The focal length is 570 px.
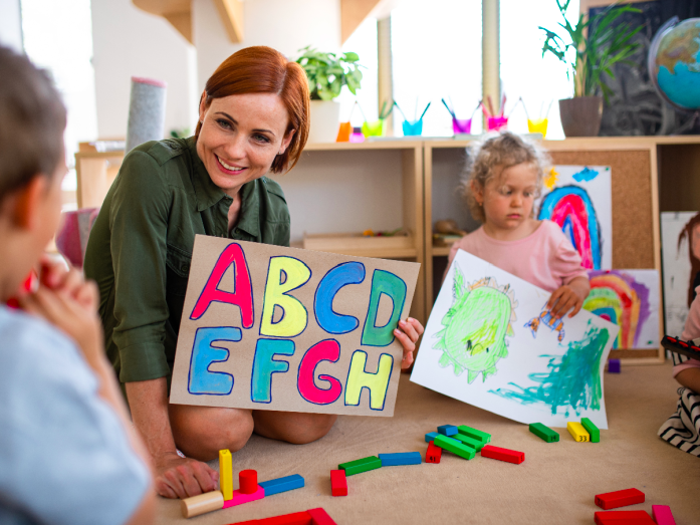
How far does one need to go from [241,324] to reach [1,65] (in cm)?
70

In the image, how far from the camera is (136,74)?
15.3ft

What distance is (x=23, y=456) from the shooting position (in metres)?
0.38

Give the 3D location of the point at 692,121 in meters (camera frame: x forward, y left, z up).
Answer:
(2.02, -1.21, 0.50)

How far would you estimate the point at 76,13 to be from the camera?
16.0ft

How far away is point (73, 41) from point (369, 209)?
3.98 metres

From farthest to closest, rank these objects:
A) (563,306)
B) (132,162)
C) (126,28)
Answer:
(126,28), (563,306), (132,162)

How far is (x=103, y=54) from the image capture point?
473cm

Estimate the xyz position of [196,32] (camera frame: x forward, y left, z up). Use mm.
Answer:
(2198, 588, 880)

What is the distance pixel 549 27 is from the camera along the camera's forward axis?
2230 mm

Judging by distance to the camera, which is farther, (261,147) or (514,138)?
(514,138)

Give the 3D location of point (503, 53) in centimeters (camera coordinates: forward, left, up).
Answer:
(270, -72, 98)

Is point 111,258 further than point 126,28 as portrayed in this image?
No

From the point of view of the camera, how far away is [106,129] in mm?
4780

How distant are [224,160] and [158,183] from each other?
5.0 inches

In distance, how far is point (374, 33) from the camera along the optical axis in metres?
2.77

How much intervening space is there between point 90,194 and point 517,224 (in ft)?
5.40

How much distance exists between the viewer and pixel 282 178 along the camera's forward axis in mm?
2224

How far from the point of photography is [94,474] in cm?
40

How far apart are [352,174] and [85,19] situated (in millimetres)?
3850

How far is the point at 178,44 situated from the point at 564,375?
429 centimetres

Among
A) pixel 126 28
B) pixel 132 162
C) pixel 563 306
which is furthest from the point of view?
pixel 126 28

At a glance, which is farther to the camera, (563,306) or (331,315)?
(563,306)
